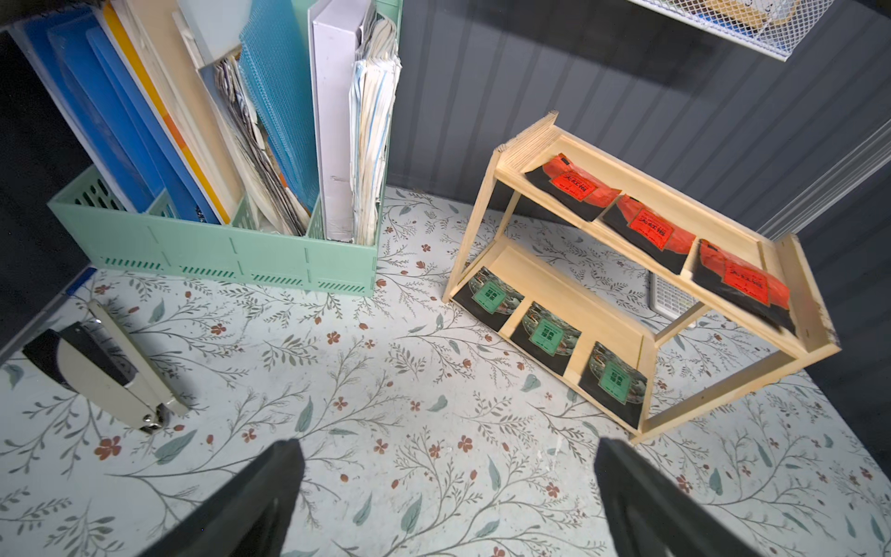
(1) I need the distance from the fingertips to the bag at <725, 275>.
Solution: 325 millimeters
